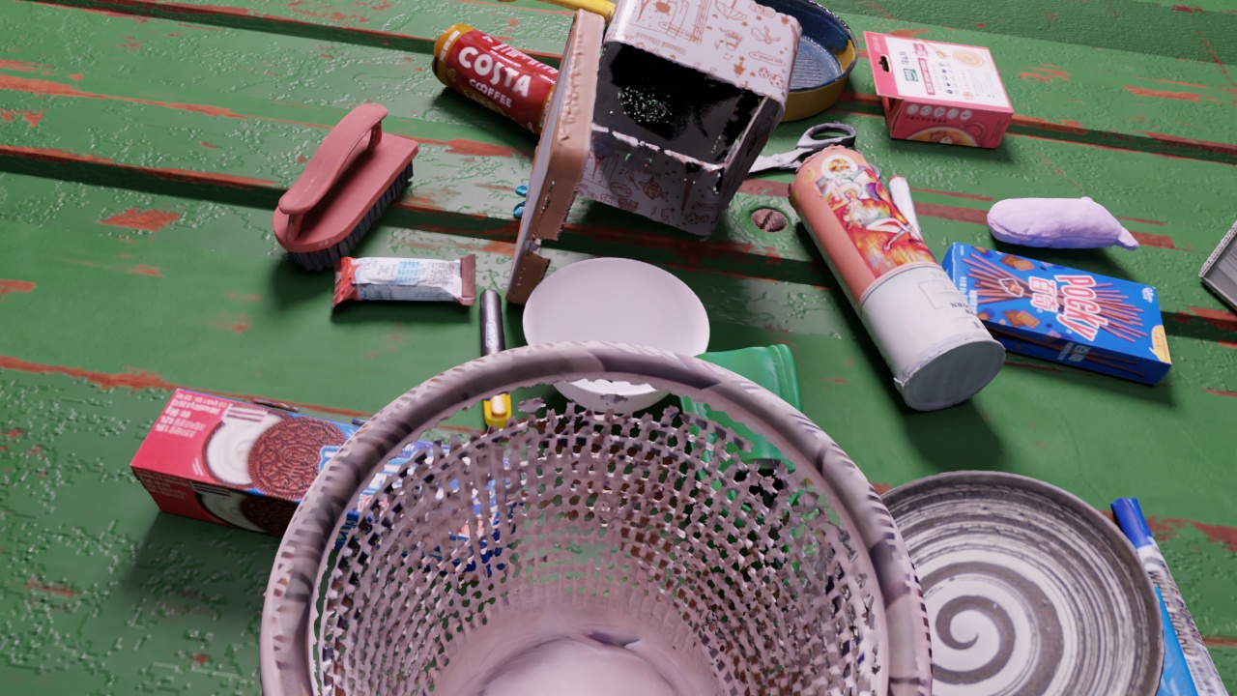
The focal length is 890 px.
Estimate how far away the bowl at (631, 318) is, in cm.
58.2
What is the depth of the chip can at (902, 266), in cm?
65.4
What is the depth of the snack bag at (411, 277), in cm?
63.9
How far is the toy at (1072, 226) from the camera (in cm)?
73.3
